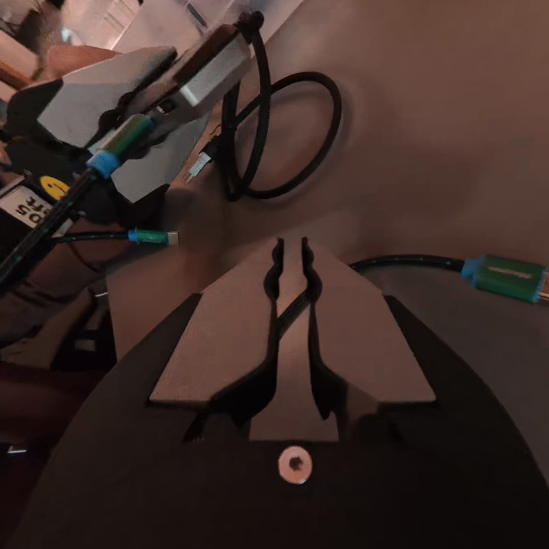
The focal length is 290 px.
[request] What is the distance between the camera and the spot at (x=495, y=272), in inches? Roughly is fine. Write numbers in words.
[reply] Five inches.
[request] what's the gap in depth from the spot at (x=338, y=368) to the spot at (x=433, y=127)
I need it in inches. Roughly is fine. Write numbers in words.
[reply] Four inches.
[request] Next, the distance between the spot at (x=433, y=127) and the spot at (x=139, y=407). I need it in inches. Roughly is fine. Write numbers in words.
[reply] Nine inches.
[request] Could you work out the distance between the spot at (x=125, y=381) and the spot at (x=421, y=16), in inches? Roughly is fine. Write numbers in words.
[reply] Twelve inches.
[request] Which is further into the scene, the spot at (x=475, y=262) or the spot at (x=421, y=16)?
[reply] The spot at (x=421, y=16).
